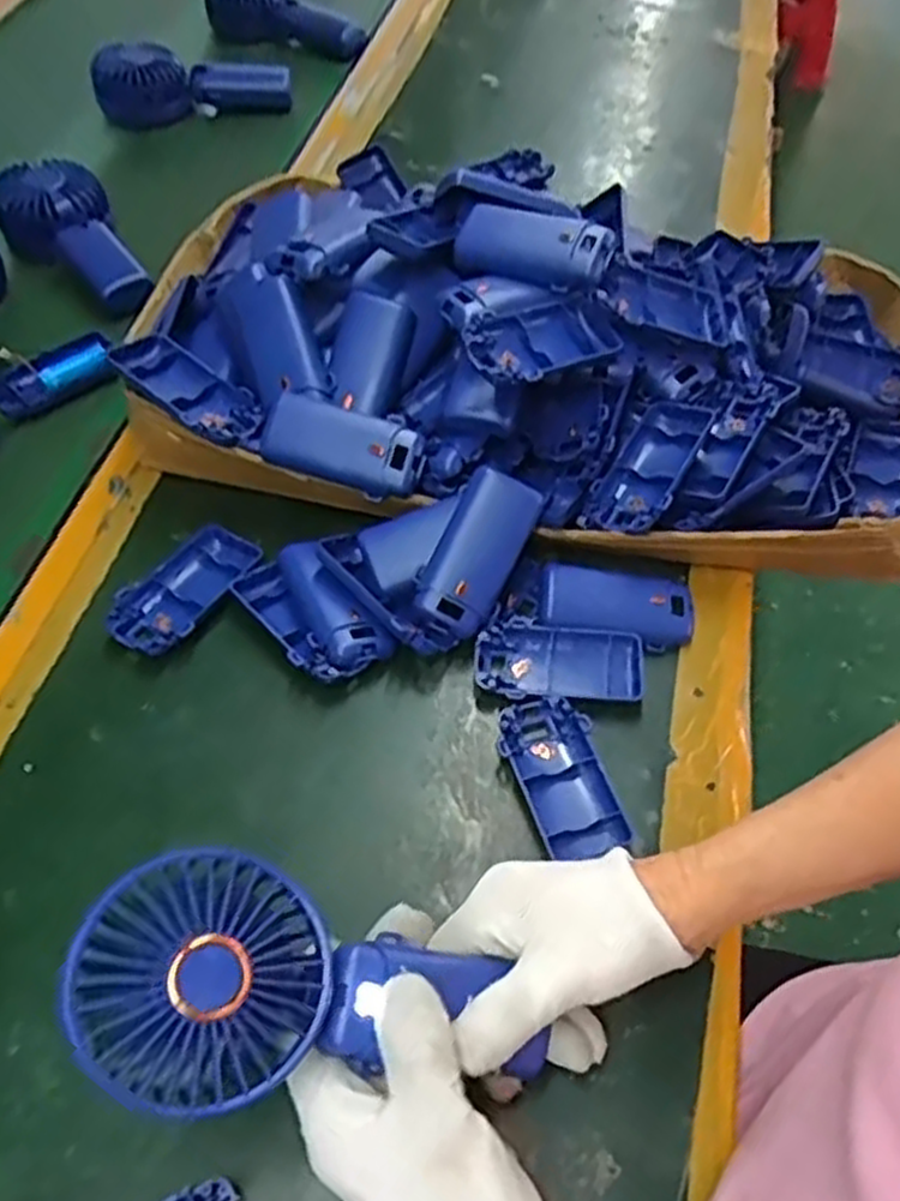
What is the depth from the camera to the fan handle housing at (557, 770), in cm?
48.0
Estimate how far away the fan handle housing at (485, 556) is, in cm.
51.6
